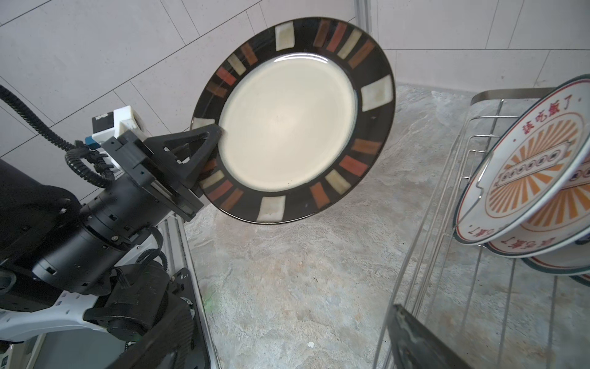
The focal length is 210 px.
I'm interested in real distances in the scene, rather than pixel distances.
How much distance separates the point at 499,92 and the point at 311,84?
0.288m

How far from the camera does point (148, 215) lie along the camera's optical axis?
0.696 feet

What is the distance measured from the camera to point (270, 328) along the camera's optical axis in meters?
0.316

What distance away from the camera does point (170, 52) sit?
1.467ft

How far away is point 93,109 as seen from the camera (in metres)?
0.428

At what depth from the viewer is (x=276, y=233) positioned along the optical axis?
0.425 m

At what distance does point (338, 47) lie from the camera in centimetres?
21.2

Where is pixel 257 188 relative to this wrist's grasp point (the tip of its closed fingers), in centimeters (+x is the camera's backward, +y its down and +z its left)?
(-12.5, -6.0, 2.8)

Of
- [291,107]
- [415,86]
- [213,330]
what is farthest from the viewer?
[415,86]

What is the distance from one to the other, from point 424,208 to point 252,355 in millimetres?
346

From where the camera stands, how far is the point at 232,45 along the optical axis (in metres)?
0.495

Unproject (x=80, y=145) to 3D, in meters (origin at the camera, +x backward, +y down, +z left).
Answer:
(-0.205, -0.050, 0.201)

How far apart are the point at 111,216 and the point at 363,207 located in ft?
1.201

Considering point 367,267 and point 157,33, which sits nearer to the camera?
point 367,267

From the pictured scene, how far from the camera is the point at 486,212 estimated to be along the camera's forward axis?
255mm

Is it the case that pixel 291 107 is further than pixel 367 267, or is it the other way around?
pixel 367 267

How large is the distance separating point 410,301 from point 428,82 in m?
0.565

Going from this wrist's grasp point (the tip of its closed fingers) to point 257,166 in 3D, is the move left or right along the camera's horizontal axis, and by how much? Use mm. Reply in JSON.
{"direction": "left", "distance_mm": 29}

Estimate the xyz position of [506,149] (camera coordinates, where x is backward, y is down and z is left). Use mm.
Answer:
(-278, -63, -300)

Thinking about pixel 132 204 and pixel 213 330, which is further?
pixel 213 330

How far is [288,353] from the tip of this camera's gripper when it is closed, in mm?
245

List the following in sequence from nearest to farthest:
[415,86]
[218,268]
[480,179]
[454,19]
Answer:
[480,179] → [218,268] → [454,19] → [415,86]

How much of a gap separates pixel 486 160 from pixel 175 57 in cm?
60.4

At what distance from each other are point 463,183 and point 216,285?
1.547ft

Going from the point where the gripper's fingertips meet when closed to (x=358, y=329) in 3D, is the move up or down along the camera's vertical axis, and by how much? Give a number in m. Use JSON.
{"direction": "down", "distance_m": 0.112}

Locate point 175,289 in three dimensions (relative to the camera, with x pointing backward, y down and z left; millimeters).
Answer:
(-402, 164, 211)

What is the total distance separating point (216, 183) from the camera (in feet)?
0.752
